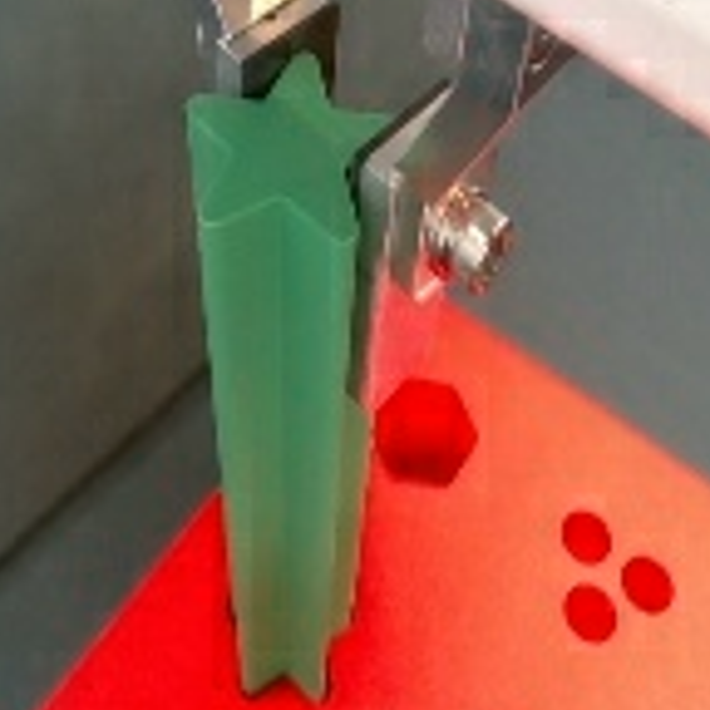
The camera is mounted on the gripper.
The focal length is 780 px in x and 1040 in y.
depth reading for the spot at [638, 362] = 35 centimetres.
camera range gap the spot at [367, 22] over the spot at [175, 244] = 6 centimetres.
how much farther the spot at [539, 633] is than the spot at [327, 495] = 6 centimetres.
camera distance the spot at [160, 145] minus the spot at [490, 436] = 5 centimetres.
